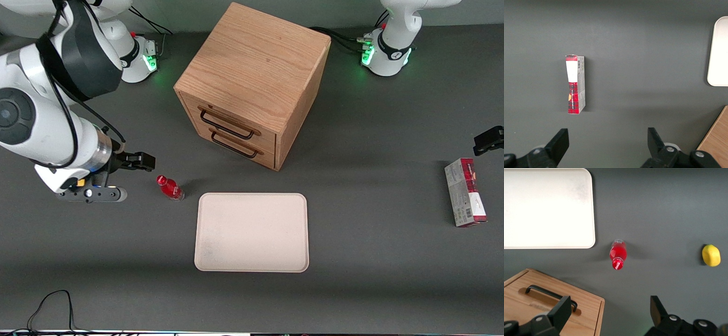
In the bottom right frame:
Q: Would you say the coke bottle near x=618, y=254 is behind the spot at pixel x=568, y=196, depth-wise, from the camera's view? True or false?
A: false
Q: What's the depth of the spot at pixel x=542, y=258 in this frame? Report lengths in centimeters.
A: Approximately 52.2 centimeters.
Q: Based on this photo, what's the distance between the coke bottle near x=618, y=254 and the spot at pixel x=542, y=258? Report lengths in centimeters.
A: The distance is about 33.0 centimeters.
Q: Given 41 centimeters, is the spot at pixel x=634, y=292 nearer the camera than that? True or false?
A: false
